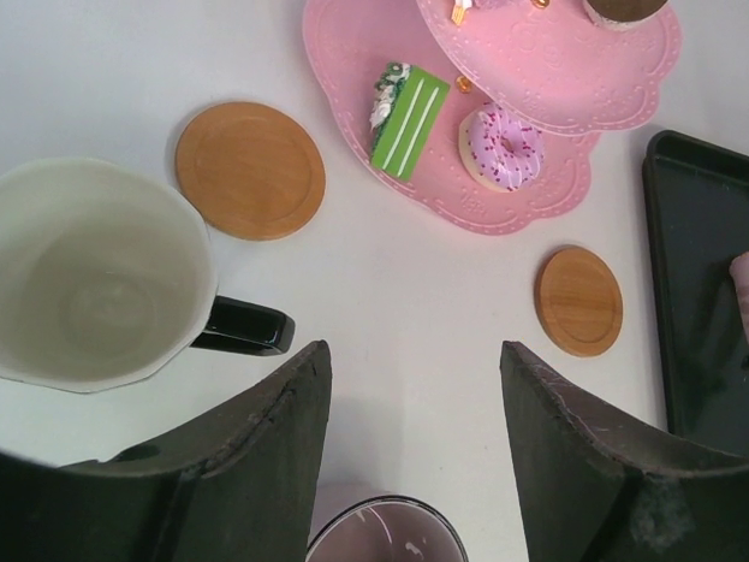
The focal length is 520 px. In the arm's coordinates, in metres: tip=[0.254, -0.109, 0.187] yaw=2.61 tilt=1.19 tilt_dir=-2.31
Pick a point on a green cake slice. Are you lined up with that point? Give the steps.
Green cake slice: pixel (412, 90)
Where the gripper would land if lowered straight down: (280, 392)
Gap right in the picture ≈ 0.063 m
Gap up in the picture ≈ 0.191 m
Picture right, in the arm's axes = (cos(yaw), sin(yaw)) = (cos(2.61), sin(2.61)) = (-0.862, 0.507)
Picture up, in the arm's axes = (-sin(yaw), cos(yaw)) = (-0.507, -0.862)
Move = gap right × picture right + gap up × picture up = 0.063 × (-0.862, 0.507) + 0.191 × (-0.507, -0.862) = (-0.151, -0.133) m
New position = tip + move = (0.254, -0.109) + (-0.151, -0.133) = (0.103, -0.242) m
Length of the move = √((-0.151)² + (-0.133)²) = 0.201 m
Lined up (within 0.02 m)? 0.201 ≥ 0.02, so no
